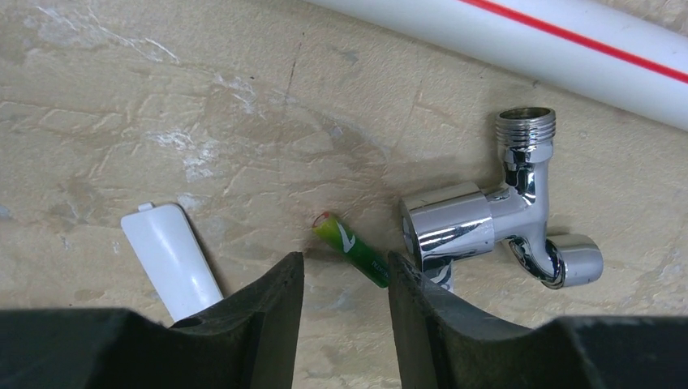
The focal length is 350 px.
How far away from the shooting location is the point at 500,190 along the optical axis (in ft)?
0.429

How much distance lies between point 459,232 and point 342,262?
5.8 centimetres

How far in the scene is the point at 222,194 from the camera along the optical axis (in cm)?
14.4

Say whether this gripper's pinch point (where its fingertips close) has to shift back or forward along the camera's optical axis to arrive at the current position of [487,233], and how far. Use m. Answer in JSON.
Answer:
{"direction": "back", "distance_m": 0.021}

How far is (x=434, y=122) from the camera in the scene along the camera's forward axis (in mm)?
134

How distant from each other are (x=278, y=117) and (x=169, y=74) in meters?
0.040

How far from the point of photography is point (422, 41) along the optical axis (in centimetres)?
12.2

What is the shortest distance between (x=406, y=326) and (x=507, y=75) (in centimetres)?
9.6

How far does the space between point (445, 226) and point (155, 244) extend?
0.119m

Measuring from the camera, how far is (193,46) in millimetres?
119

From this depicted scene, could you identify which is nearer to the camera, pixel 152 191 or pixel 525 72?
pixel 525 72

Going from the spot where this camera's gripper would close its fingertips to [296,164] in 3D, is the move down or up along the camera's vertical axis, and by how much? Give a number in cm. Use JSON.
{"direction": "up", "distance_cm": 4.0}

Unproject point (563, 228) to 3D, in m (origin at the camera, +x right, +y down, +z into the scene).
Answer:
(0.096, 0.013, 0.158)

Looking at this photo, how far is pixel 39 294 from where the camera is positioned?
0.529 feet

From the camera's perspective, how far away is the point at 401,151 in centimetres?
13.9

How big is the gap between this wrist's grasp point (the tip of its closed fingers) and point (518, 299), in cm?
9.3

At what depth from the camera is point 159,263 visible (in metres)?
0.153

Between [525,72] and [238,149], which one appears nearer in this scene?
[525,72]

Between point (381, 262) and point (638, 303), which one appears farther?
point (638, 303)

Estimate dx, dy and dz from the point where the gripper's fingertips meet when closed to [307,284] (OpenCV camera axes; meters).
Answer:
(-0.018, 0.014, 0.017)

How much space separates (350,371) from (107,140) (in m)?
0.161

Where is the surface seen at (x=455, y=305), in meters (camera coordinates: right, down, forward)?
(0.026, 0.027, 0.088)

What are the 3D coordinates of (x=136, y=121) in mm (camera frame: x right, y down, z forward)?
(-79, -29, 129)

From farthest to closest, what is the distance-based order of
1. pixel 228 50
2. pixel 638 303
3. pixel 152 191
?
1. pixel 638 303
2. pixel 152 191
3. pixel 228 50

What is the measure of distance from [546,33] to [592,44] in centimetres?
1.4

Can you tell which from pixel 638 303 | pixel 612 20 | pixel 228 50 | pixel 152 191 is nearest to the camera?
pixel 612 20

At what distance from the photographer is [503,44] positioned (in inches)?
4.05
